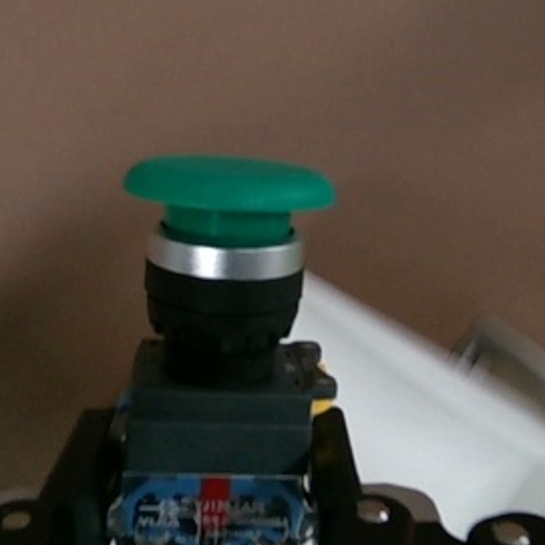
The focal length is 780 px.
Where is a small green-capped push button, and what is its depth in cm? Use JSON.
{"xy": [228, 202], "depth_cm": 13.4}
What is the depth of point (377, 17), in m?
0.391
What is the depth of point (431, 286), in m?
0.423
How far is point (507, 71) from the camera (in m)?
0.405
